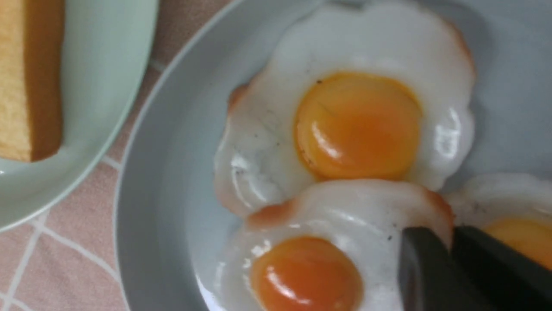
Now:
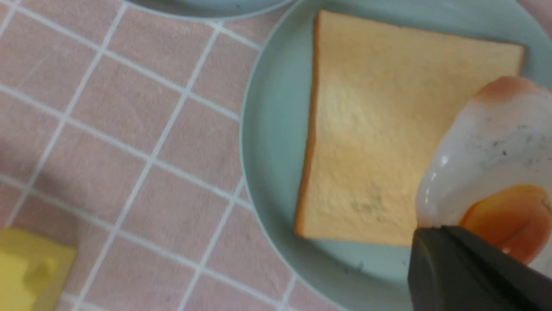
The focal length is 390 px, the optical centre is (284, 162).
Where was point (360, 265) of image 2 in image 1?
out of view
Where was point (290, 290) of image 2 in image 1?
out of view
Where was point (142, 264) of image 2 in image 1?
out of view
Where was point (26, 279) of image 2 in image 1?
out of view
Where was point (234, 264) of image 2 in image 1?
out of view
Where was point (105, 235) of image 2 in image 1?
out of view
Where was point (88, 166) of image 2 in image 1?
out of view
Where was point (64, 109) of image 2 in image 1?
out of view
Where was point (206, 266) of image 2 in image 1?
out of view
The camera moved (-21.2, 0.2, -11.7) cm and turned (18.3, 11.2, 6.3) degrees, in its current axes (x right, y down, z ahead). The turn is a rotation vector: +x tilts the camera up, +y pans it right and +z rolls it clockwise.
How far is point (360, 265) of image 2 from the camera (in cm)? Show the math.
Same point in image 1: out of view, so can't triangulate
Depth ≈ 22.2 cm
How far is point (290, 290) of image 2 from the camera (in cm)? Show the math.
Same point in image 1: out of view, so can't triangulate
Depth ≈ 21.8 cm
